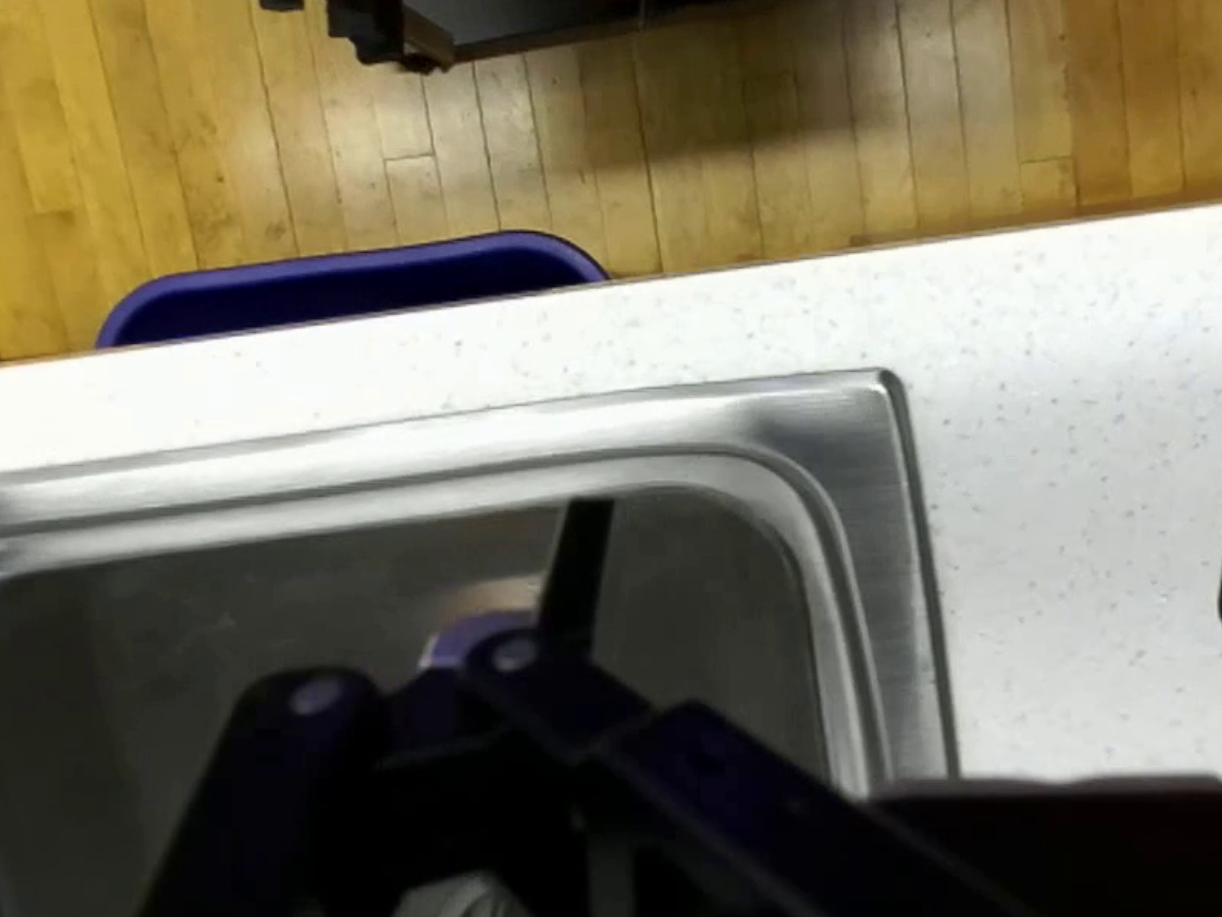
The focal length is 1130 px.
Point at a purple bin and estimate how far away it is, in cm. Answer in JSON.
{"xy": [361, 289], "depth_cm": 79.9}
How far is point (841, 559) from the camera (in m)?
0.43
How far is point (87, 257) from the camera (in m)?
1.30
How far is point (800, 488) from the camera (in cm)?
42.5
